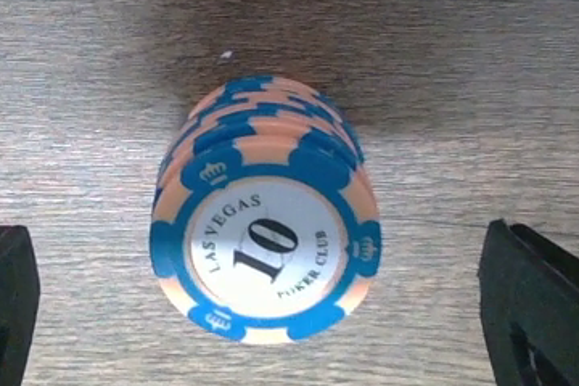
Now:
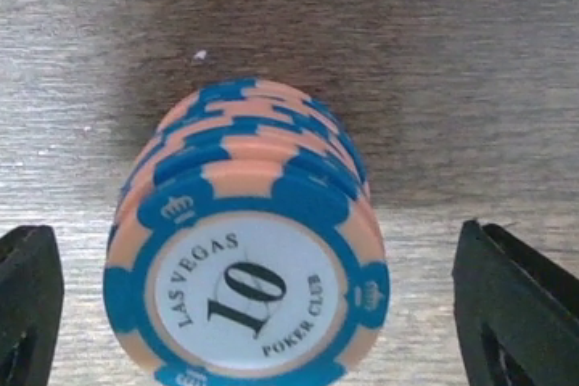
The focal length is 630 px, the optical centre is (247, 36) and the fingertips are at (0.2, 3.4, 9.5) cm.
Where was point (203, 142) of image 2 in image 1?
[233, 121]
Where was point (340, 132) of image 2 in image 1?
[342, 121]
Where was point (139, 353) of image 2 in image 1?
[176, 295]
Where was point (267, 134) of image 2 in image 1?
[285, 116]
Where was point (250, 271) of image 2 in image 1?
[269, 226]
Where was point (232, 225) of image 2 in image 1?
[256, 187]
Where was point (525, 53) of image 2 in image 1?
[500, 59]
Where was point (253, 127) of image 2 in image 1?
[273, 111]
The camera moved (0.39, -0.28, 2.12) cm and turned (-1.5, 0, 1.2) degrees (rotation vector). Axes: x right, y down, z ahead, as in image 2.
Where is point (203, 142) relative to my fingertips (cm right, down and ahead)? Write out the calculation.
In image 1: (233, 121)
Lens distortion: small
Corrected for the turn = (233, 121) rotated by (1.5, 0, -1.2) degrees = (235, 105)
Parallax in y = 105 − 142 = -37 px
Pixels from centre = 105 − 36 = 69 px
Depth = (focal length × move down − pixels from centre × move ahead) / parallax = (630 × (-0.28) − 69 × 2.12) / (-37) = (-176.4 − 146.28) / (-37) = -322.68 / (-37) = 8.7 cm
Right of the camera = (x − centre x) × depth / focal length = (203 − 247) × 8.7 / 630 = -0.6 cm
Down from the camera = (y − centre y) × depth / focal length = (142 − 36) × 8.7 / 630 = 1.5 cm
Offset = (right, down, depth) − fingertips = (-0.6, 1.5, 8.7) − (0.2, 3.4, 9.5) = (-0.8, -1.9, -0.8) cm
Between the fingers? no
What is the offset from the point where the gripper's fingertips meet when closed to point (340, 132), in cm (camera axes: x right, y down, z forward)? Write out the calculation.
In image 1: (342, 121)
Lens distortion: small
Corrected for the turn = (342, 121) rotated by (1.5, 0, -1.2) degrees = (343, 102)
Parallax in y = 102 − 132 = -30 px
Pixels from centre = 102 − 36 = 66 px
Depth = (focal length × move down − pixels from centre × move ahead) / parallax = (630 × (-0.28) − 66 × 2.12) / (-30) = (-176.4 − 139.92) / (-30) = -316.32 / (-30) = 10.5 cm
Right of the camera = (x − centre x) × depth / focal length = (340 − 247) × 10.5 / 630 = 1.6 cm
Down from the camera = (y − centre y) × depth / focal length = (132 − 36) × 10.5 / 630 = 1.6 cm
Offset = (right, down, depth) − fingertips = (1.6, 1.6, 10.5) − (0.2, 3.4, 9.5) = (1.4, -1.8, 1.0) cm
Between the fingers? no
